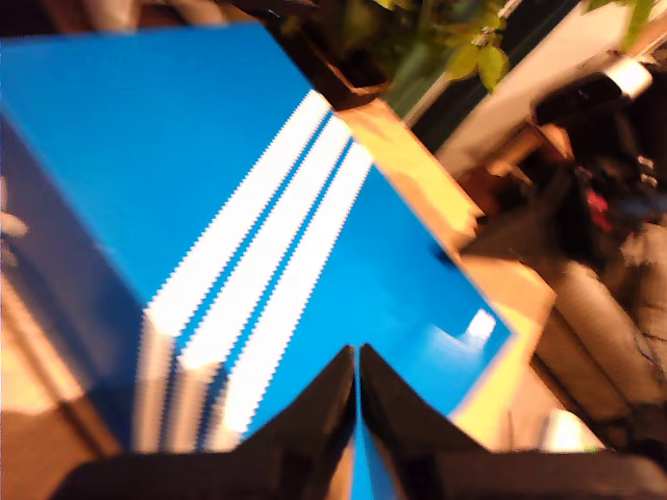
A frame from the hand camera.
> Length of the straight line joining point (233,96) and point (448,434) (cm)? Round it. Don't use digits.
twenty-nine centimetres
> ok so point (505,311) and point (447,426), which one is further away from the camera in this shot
point (505,311)
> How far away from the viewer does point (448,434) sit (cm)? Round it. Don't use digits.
eight centimetres
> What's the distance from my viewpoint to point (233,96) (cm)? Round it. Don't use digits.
thirty-one centimetres
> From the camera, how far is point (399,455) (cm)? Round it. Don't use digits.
eight centimetres
